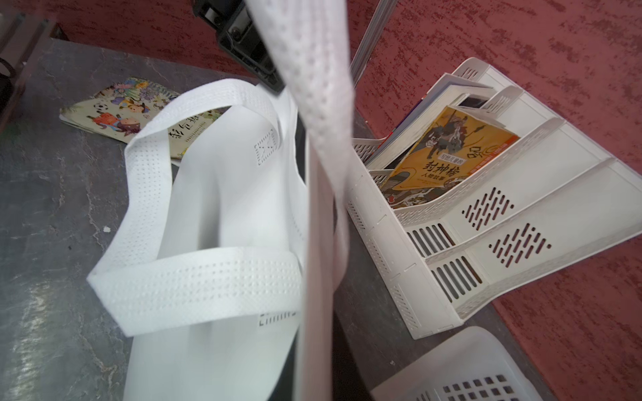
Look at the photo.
As the crow flies, the yellow-cover book at (447, 153) to the surface at (171, 89) is 531 mm.
As the crow flies, the surface at (110, 332) to the surface at (478, 22) is 749 mm.
As the crow flies, the surface at (483, 48) to the surface at (439, 25) is 130 mm.
As the crow flies, the surface at (178, 318) to the surface at (499, 381) is 356 mm.
The nearer to the camera, of the yellow-cover book at (447, 153) and the surface at (499, 381), is the surface at (499, 381).
Behind the surface at (178, 318), at a greater camera distance, sits the surface at (483, 48), by 362 mm.
Checking the surface at (110, 332) against the surface at (478, 22), the farther from the camera turns out to be the surface at (478, 22).
From the lens, the surface at (171, 89) is about 456 mm away.
